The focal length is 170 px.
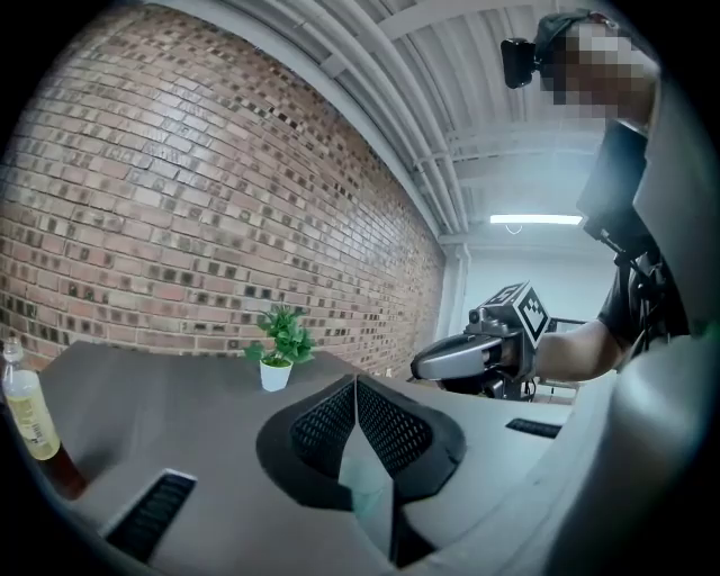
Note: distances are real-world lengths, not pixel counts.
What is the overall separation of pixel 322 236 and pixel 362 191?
1.734ft

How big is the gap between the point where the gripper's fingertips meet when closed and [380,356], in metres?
1.597

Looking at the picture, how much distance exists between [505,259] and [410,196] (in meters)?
2.225

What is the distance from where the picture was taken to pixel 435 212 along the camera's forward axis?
2432 millimetres

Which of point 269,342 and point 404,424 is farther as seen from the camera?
point 269,342

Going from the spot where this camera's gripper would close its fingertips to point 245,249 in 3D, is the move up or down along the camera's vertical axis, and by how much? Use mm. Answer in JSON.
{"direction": "up", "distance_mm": 215}

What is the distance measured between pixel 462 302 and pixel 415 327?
4.243 ft

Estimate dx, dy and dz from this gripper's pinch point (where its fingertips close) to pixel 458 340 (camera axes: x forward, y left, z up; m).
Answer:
(0.110, -0.139, -0.023)

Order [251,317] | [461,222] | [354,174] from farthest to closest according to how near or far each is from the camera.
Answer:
[461,222]
[354,174]
[251,317]

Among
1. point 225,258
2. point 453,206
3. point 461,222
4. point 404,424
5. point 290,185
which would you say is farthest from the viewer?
point 461,222

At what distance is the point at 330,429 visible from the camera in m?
0.073

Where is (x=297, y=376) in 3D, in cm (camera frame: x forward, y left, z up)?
(61.4, 23.8, -35.4)

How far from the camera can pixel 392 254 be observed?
154.2 centimetres

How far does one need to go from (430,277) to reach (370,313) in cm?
158.9

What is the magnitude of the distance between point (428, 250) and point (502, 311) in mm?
2409

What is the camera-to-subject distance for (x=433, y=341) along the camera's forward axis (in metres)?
3.172

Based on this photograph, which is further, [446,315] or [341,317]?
[446,315]

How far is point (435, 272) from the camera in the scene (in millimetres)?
2754

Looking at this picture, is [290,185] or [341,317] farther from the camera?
[341,317]

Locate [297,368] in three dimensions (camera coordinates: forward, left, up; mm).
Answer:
(680, 260, -353)

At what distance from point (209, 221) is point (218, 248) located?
11.1 cm

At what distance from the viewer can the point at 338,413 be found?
0.081 meters

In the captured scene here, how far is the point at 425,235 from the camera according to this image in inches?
88.41

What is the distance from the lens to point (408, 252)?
181.9 centimetres

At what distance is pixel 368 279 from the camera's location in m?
1.293

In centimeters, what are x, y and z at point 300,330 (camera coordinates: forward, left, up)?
(53.8, 18.6, -14.1)

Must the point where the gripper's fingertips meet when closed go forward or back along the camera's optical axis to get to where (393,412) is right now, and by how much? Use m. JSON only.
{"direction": "back", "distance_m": 0.042}
